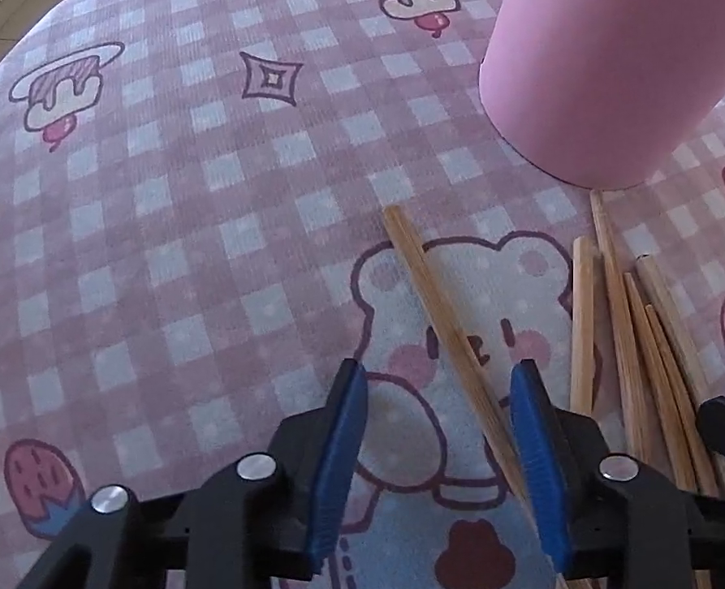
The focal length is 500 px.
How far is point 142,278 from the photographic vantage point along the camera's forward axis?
0.136 m

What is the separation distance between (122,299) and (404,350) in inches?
3.20

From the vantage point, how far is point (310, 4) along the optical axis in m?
0.181

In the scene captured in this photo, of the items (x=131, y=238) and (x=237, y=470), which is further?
(x=131, y=238)

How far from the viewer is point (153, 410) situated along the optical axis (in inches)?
4.84

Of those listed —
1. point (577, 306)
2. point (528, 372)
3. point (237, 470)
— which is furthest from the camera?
point (577, 306)

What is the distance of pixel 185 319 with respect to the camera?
0.132 meters

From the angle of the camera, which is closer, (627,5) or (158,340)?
(627,5)

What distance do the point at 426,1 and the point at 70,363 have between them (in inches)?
7.48

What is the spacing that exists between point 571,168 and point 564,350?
0.198 ft

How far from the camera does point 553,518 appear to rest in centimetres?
7.2

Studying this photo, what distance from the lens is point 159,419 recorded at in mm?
122

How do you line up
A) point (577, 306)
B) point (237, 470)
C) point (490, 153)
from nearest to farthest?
point (237, 470), point (577, 306), point (490, 153)

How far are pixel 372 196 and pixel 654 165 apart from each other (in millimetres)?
98

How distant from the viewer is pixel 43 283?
13.3 centimetres

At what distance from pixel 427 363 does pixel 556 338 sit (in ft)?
0.126

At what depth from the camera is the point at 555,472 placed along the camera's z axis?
77mm

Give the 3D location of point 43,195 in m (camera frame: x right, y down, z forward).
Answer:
(-0.110, -0.030, 0.144)

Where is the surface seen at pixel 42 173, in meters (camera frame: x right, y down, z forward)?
(-0.114, -0.038, 0.146)

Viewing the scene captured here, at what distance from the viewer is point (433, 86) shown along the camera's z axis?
0.548ft

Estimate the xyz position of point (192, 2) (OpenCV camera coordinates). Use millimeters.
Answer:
(-77, -121, 180)

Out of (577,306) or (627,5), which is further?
(577,306)

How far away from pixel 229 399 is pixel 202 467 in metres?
0.019
